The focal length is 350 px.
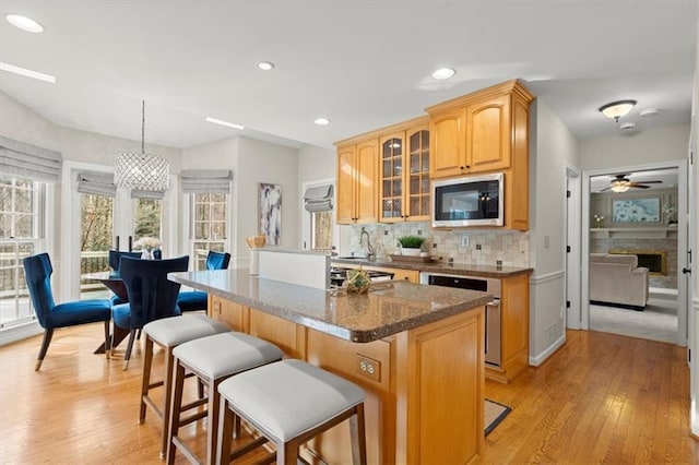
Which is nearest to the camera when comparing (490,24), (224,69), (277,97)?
(490,24)

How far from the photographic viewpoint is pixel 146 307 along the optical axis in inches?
121

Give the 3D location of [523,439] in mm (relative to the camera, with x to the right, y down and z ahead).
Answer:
(1016, 1207, 2057)

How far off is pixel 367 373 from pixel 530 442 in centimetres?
129

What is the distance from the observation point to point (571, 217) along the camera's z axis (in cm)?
440

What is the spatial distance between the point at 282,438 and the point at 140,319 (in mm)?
2571

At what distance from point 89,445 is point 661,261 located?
10.3 m

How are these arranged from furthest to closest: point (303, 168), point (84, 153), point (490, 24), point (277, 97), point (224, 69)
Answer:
1. point (303, 168)
2. point (84, 153)
3. point (277, 97)
4. point (224, 69)
5. point (490, 24)

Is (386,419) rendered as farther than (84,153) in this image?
No

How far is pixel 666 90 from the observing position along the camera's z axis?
2.94m

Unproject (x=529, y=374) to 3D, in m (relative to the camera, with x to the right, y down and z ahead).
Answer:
(1.53, 1.21, 3.00)

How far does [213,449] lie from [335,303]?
0.80 m

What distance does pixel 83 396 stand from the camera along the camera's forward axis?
2570 mm

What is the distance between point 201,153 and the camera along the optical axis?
5.58 m

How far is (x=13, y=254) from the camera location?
3.95 metres

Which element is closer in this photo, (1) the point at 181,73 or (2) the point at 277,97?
(1) the point at 181,73

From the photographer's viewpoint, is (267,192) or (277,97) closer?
(277,97)

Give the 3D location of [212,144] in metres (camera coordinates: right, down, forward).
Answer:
(-2.14, -1.37, 5.51)

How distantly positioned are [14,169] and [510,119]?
494cm

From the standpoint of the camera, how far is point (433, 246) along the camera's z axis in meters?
3.94

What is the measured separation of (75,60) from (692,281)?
4408 mm

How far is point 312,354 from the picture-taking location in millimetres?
1698

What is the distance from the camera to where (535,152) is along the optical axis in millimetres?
3170
